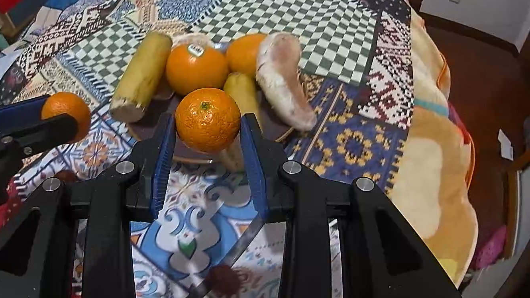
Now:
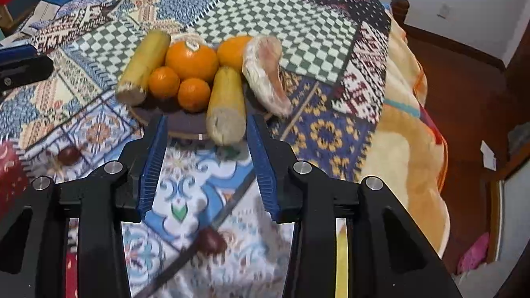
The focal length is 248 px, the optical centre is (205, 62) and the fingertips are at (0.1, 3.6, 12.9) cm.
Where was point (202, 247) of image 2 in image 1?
[215, 285]
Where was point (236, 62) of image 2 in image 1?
[248, 67]
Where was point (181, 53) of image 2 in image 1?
[183, 59]
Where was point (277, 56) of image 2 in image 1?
[295, 57]
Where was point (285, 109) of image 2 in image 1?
[308, 123]
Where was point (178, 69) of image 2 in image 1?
[181, 79]
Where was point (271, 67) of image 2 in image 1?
[290, 71]
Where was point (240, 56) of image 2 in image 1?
[253, 59]
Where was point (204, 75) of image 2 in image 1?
[211, 84]
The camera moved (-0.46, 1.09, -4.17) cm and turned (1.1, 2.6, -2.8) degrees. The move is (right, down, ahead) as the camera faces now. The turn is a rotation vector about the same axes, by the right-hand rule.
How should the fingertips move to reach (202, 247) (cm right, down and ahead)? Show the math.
Same point in image 1: (215, 285)
Lens distortion: too large to triangulate
Estimated depth ≈ 15.9 cm
Right of the camera ≈ -0.2 cm
Down from the camera ≈ 15.0 cm
Offset = (right, down, depth) − fingertips = (-0.2, 15.0, 15.9) − (0.1, 3.6, 12.9) = (-0.3, 11.4, 3.0) cm
If I closed now, would that point be between the fingertips? no
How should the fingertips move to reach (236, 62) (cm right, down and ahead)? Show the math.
Same point in image 1: (248, 67)
Lens distortion: too large to triangulate
Estimated depth ≈ 29.2 cm
Right of the camera = (x − centre x) × depth ÷ focal length = (236 − 205) × 29.2 ÷ 248 = 3.6 cm
Down from the camera = (y − centre y) × depth ÷ focal length = (62 − 62) × 29.2 ÷ 248 = 0.0 cm
Offset = (right, down, depth) − fingertips = (3.6, 0.0, 29.2) − (0.1, 3.6, 12.9) = (3.5, -3.6, 16.3) cm
If I closed now, would that point be between the fingertips? no
